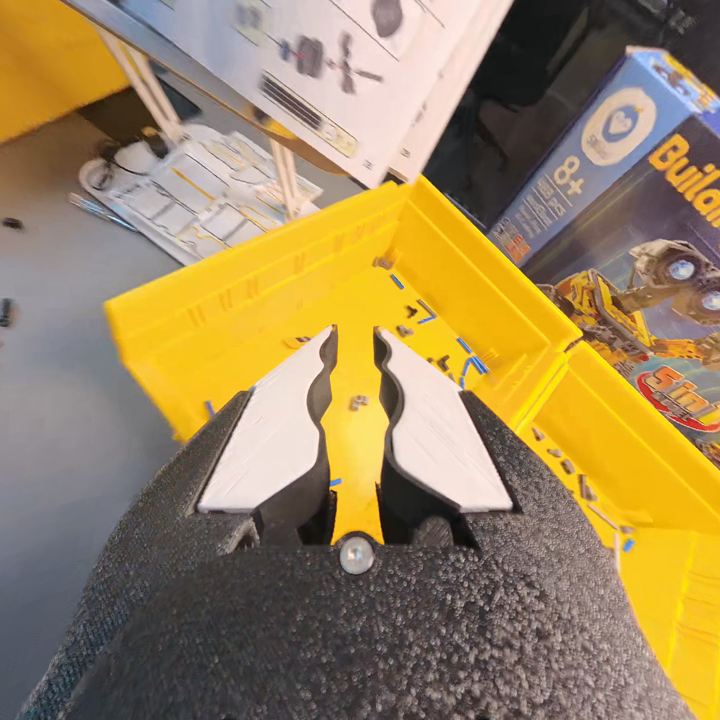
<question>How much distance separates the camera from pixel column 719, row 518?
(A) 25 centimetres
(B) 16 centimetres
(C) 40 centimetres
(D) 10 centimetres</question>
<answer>(A) 25 centimetres</answer>
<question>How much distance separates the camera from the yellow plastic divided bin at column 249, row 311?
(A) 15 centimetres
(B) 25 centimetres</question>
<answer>(B) 25 centimetres</answer>
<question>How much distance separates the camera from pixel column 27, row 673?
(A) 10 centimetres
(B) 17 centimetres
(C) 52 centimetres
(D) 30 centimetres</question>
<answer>(B) 17 centimetres</answer>
